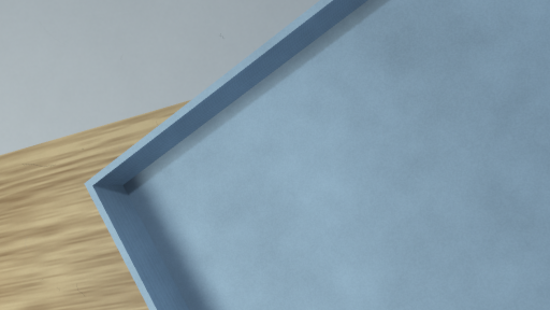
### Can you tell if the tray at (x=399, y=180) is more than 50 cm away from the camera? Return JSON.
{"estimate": false}

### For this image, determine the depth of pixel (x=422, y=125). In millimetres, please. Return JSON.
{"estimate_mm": 199}

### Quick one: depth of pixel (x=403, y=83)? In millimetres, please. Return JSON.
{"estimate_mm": 203}

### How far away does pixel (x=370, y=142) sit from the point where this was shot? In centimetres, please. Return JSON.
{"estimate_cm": 20.6}

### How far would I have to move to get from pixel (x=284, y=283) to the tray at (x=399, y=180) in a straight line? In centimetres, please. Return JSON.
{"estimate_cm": 7.6}

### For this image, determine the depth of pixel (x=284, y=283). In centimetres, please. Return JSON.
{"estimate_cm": 21.5}

